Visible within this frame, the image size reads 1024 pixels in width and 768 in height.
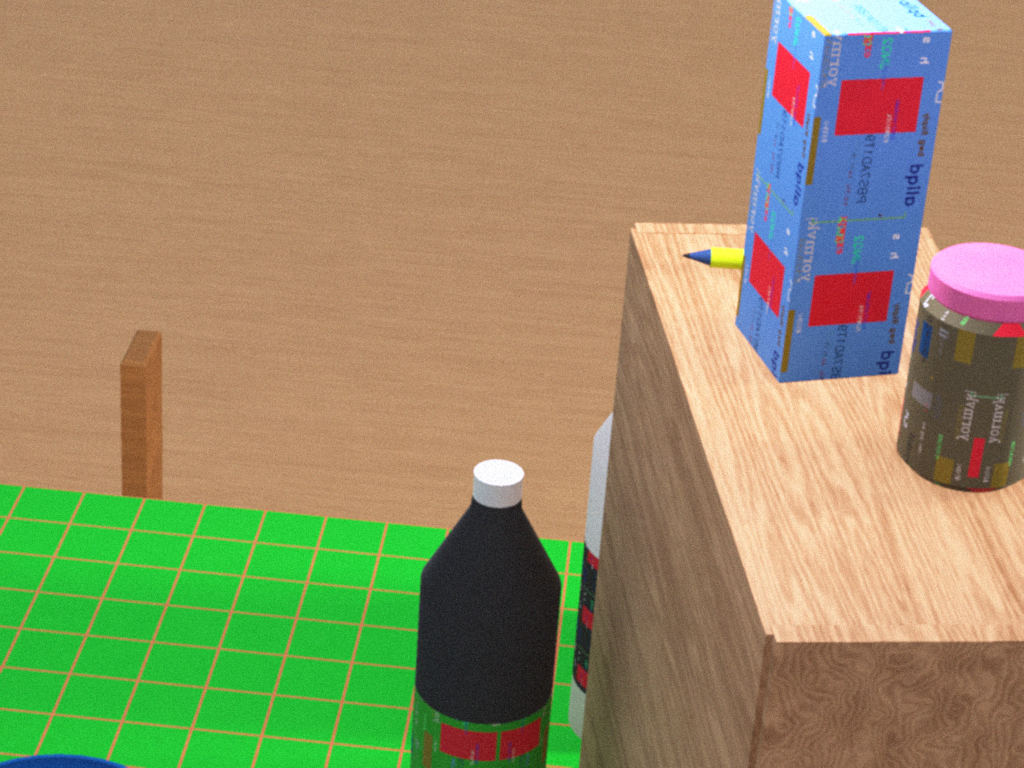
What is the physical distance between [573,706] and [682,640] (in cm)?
46.2

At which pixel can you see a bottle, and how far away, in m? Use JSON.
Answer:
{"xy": [486, 636], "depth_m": 1.475}

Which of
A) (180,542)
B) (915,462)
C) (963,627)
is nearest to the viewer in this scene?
(963,627)

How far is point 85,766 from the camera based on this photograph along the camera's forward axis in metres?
1.614

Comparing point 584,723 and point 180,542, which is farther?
point 180,542

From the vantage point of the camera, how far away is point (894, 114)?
4.134ft

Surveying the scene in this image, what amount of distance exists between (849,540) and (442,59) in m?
4.158

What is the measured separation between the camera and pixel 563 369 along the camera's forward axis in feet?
13.244

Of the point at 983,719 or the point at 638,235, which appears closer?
the point at 983,719

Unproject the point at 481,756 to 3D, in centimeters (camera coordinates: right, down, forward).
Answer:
(-1.9, 23.3, 151.8)

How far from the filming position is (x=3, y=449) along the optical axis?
3.694 meters

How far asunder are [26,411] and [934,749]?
282.9cm

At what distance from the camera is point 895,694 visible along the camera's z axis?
1.123 meters

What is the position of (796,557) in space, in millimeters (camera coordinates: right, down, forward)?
(137, 84, 1168)

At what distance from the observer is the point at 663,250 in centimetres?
146.4

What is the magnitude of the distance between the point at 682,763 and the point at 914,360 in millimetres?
257

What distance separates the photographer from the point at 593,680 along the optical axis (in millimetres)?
1623

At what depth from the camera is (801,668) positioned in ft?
3.644
